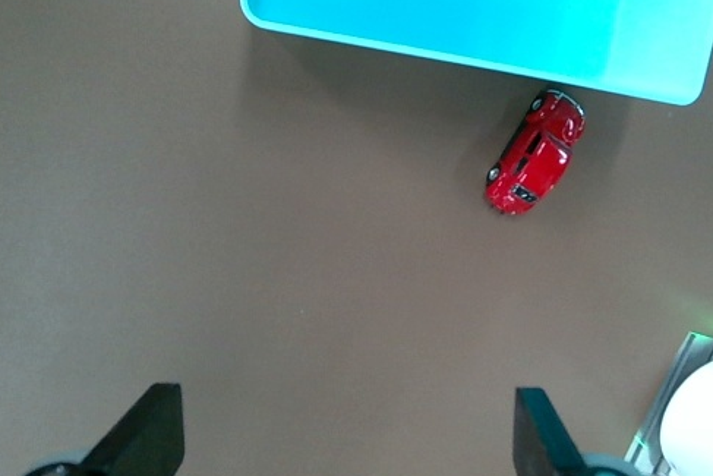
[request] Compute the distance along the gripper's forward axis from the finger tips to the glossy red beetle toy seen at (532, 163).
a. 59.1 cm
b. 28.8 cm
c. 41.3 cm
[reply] b
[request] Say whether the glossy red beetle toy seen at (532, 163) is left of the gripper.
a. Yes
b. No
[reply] b
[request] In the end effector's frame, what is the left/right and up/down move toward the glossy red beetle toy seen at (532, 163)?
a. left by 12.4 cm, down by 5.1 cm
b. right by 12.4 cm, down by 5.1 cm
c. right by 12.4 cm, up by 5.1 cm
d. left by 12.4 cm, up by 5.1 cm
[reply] c
